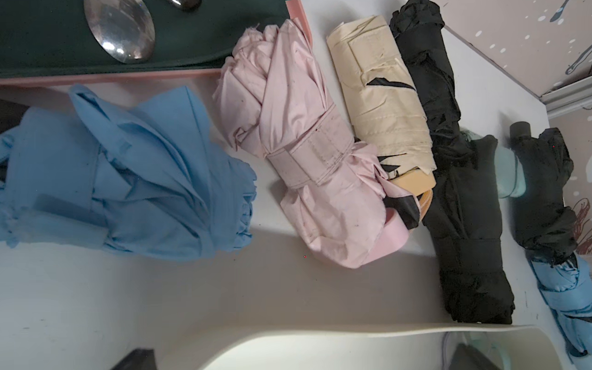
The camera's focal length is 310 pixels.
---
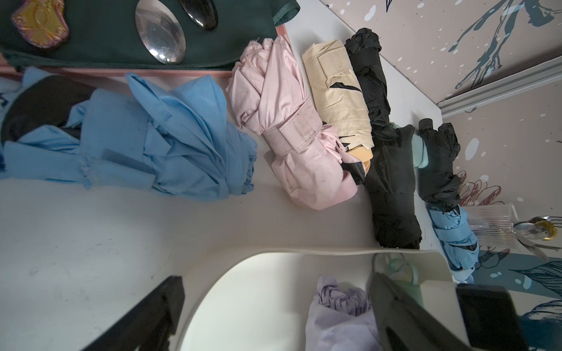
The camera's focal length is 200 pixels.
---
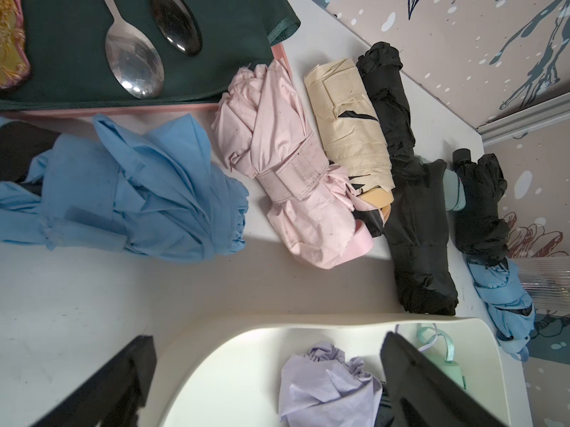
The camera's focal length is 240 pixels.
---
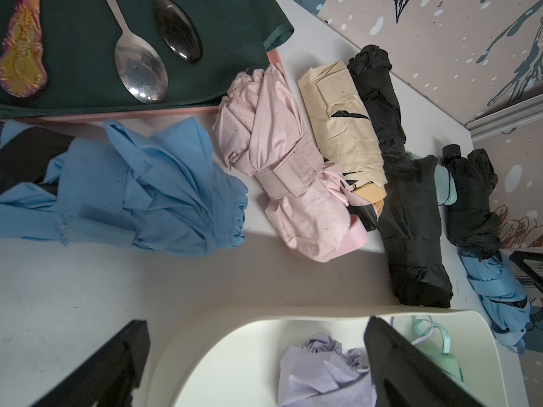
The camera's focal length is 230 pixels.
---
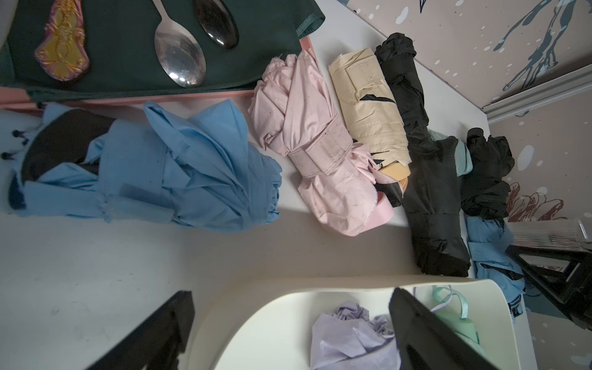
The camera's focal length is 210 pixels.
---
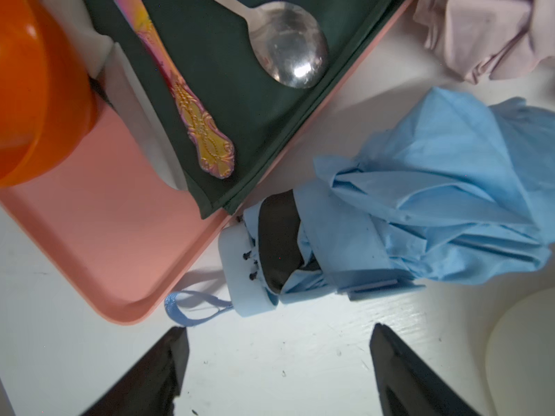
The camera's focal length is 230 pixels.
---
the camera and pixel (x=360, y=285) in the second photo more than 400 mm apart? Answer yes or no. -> no
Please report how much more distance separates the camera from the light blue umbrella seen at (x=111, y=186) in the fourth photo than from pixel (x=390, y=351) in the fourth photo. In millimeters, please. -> 41
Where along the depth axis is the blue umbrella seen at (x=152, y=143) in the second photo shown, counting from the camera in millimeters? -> 123
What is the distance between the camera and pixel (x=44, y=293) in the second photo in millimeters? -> 122
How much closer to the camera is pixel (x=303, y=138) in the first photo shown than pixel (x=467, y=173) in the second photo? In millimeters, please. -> 394
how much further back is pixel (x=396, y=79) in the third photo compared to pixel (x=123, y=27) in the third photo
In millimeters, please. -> 157
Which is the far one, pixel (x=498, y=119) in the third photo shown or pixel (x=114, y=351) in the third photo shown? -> pixel (x=498, y=119) in the third photo shown
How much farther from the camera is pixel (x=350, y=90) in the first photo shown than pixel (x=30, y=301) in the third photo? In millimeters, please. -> 165
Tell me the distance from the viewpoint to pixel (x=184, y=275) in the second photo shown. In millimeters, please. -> 165
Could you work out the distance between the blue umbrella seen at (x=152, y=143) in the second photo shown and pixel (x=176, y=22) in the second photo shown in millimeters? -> 132
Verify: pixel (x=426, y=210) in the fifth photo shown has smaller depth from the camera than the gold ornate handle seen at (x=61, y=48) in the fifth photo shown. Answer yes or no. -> no
